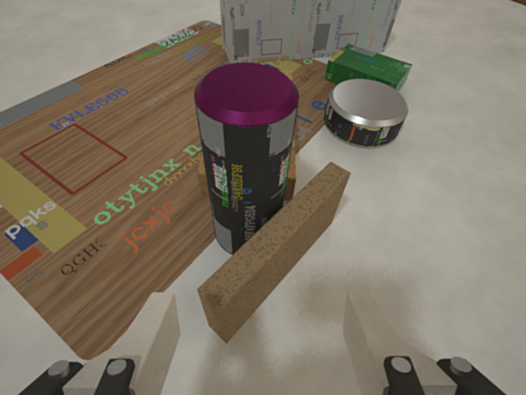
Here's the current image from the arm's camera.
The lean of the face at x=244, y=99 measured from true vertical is 90 degrees.
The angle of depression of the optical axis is 51 degrees.
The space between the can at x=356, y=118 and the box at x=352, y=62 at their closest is 19 mm.
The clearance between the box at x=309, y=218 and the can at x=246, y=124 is 5 mm.
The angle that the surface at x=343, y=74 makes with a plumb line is 0 degrees.
